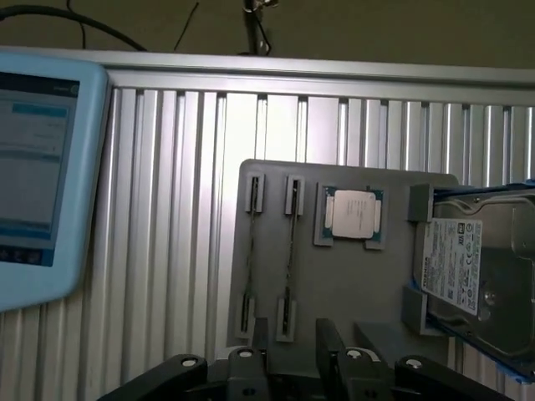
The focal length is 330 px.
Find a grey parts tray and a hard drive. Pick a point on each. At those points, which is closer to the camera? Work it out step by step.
Grey parts tray: pixel (351, 292), depth ≈ 30.4 cm
Hard drive: pixel (476, 267), depth ≈ 21.0 cm
Compare the depths: 21.0 < 30.4
Closer to the camera: hard drive
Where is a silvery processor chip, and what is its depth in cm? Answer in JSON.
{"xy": [351, 213], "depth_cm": 29.4}
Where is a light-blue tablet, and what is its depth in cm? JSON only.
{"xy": [33, 167], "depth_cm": 28.8}
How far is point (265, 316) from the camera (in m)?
0.302
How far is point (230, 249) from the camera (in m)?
0.314
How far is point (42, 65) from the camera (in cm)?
29.1
